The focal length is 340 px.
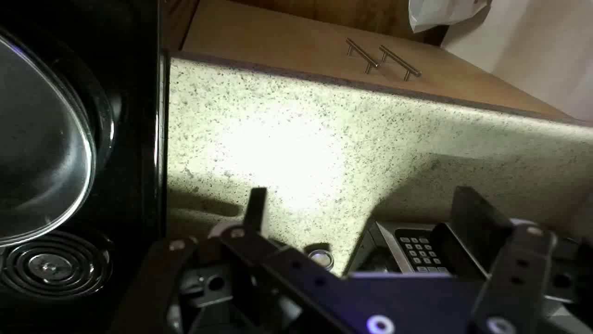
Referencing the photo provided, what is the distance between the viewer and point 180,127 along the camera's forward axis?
1.584ft

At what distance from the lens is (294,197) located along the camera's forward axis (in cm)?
58.7

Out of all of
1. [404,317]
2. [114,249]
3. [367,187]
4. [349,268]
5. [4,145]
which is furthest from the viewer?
[349,268]

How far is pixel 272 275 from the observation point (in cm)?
8.9

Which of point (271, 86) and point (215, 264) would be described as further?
point (271, 86)

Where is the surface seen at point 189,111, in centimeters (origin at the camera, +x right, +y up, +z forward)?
(-15.2, 7.8, 47.3)

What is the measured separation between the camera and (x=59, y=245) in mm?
481

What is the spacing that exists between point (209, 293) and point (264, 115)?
39.7cm

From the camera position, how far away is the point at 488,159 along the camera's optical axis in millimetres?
628

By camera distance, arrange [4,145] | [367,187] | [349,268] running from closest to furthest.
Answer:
[4,145], [367,187], [349,268]

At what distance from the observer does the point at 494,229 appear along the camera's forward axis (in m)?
0.13

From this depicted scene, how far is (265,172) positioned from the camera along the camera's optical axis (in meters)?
0.55

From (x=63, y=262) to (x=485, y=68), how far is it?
1.08m

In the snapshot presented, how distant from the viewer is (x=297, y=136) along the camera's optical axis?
52.3 cm

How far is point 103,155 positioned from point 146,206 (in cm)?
10.8

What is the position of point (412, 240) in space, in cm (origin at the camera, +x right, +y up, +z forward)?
(20.0, -12.9, 59.8)

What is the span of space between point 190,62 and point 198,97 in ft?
0.15

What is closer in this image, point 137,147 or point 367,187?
point 137,147

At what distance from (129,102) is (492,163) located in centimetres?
61.0

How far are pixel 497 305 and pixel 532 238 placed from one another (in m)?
0.05

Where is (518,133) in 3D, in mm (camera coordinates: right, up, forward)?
(392, 61, 606)

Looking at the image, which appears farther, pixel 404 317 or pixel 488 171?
pixel 488 171

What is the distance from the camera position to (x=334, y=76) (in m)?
0.53
